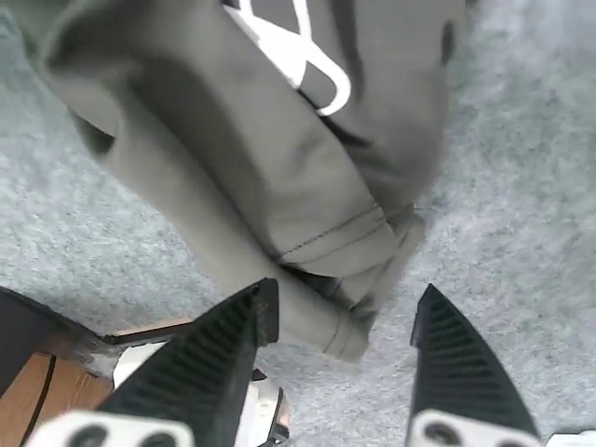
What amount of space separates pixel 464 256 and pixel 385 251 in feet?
0.162

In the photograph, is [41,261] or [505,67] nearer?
[505,67]

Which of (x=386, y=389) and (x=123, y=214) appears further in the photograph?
(x=386, y=389)

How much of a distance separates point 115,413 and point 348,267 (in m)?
0.114

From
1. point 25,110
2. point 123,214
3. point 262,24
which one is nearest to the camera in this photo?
point 262,24

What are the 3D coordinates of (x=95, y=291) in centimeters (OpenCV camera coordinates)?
(-11.7, 3.7, 23.4)

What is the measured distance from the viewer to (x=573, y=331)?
0.722ft

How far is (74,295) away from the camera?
0.780 ft

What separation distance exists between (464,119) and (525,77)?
0.080 feet

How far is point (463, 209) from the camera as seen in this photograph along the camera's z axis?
0.185 m

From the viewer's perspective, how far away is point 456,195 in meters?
0.181

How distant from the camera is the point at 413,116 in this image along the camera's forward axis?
0.155 metres

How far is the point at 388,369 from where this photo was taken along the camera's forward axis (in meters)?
0.249

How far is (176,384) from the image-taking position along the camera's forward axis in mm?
87

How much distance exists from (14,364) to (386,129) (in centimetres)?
22.2

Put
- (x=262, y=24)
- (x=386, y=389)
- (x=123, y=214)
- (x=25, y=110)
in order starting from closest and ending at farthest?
(x=262, y=24), (x=25, y=110), (x=123, y=214), (x=386, y=389)

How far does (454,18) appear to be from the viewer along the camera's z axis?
0.138 metres

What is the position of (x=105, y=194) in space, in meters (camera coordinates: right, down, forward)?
(-0.094, -0.014, 0.196)

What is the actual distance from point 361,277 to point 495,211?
6.5 centimetres

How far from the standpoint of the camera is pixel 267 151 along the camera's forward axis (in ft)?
0.528

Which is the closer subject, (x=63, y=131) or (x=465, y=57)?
(x=465, y=57)

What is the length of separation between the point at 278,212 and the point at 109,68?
0.078 meters

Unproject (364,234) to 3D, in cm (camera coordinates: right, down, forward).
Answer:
(2.3, 0.4, 16.6)
